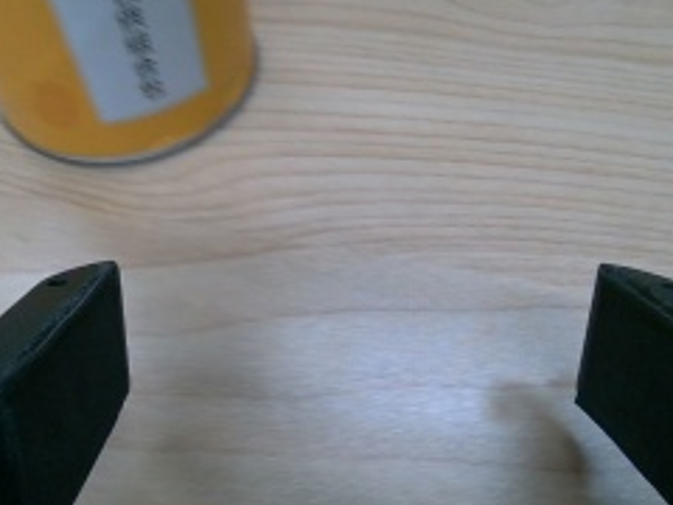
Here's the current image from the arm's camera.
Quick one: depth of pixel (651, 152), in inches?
5.8
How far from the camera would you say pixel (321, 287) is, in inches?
4.9
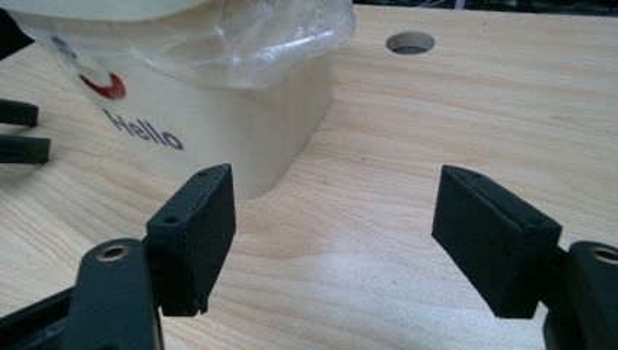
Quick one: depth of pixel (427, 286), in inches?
6.7
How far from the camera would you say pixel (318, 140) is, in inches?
10.1
